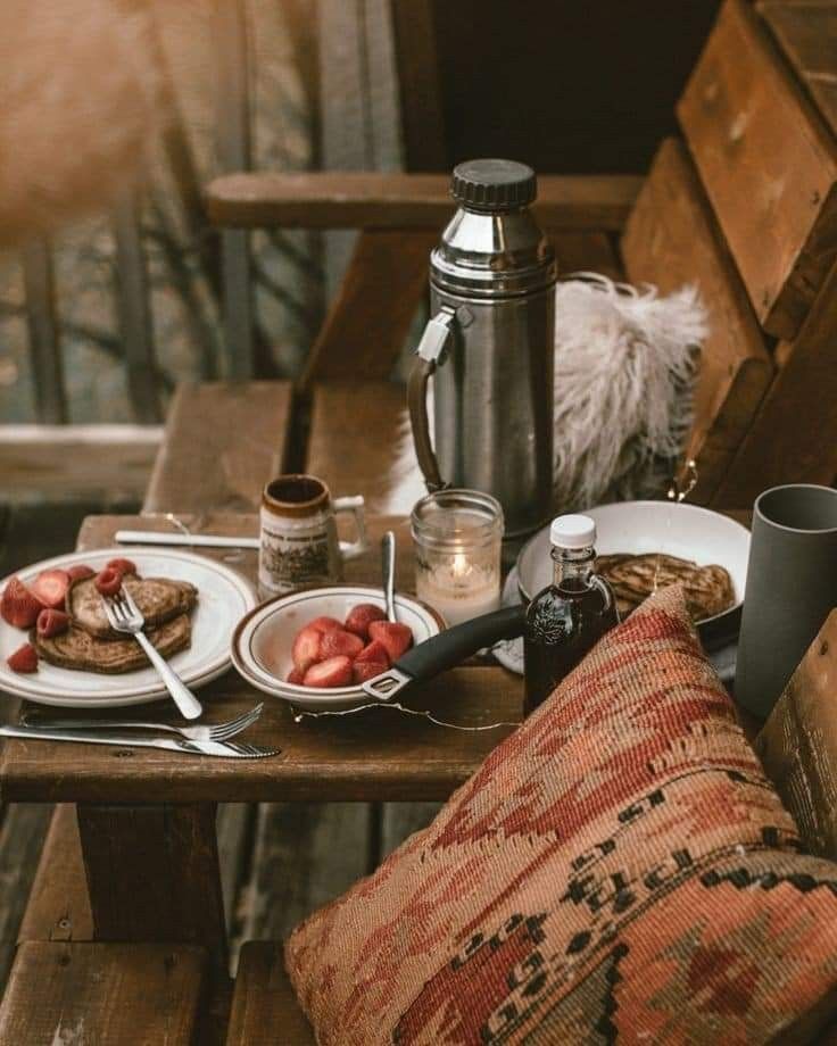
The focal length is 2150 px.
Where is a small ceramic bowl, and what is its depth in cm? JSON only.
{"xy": [298, 612], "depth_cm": 166.4}
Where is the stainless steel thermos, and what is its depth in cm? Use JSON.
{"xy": [490, 347], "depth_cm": 175.2}
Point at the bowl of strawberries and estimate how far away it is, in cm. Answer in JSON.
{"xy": [328, 644], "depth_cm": 160.0}
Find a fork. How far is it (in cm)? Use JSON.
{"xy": [157, 727], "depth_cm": 158.1}
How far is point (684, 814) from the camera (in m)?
1.284
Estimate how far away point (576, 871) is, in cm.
130.4
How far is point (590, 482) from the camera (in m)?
2.039
